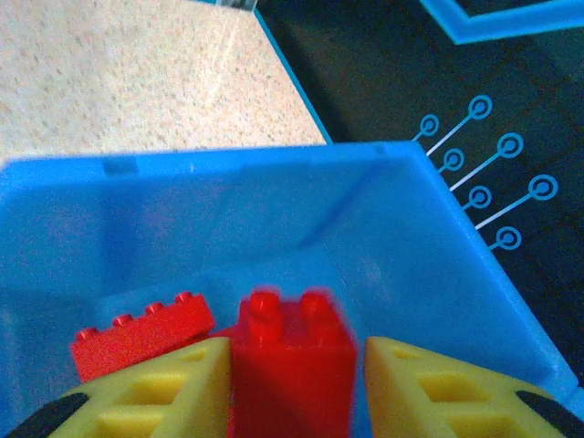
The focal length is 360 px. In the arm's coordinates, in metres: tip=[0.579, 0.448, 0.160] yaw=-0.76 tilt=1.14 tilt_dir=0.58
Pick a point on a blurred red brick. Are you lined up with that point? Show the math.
Blurred red brick: at (297, 338)
Spot straight below the gripper: (298, 355)
Error right in the picture ~ -0.003 m
Error up in the picture ~ 0.002 m
Picture right, in the arm's axes = (cos(yaw), sin(yaw)) = (cos(-0.76), sin(-0.76)) = (0.725, -0.689)
Picture up, in the arm's axes = (-sin(yaw), cos(yaw)) = (0.689, 0.725)
Move = error right * picture right + error up * picture up = -0.003 * (0.725, -0.689) + 0.002 * (0.689, 0.725) = (-0.001, 0.004) m
New position = tip + move = (0.579, 0.448) + (-0.001, 0.004) = (0.578, 0.452) m
Distance to move = sqrt((-0.001)**2 + 0.004**2) = 0.004 m
Lined up (within 0.02 m)? 0.004 < 0.02, so yes
